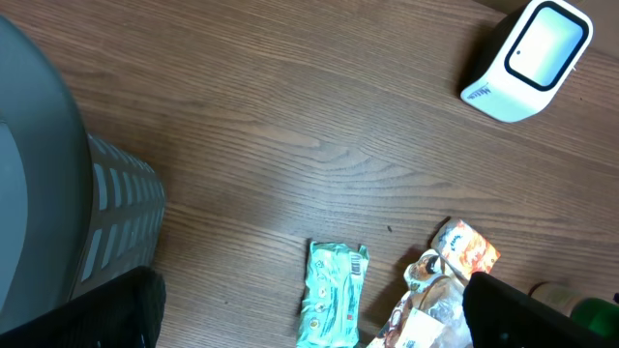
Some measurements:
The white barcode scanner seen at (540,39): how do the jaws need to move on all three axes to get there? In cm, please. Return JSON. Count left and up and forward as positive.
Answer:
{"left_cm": -26.4, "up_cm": 5.5, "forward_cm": 32.1}
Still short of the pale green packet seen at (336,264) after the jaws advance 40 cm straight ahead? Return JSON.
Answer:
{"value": false}
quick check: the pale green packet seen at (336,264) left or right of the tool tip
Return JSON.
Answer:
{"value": "right"}
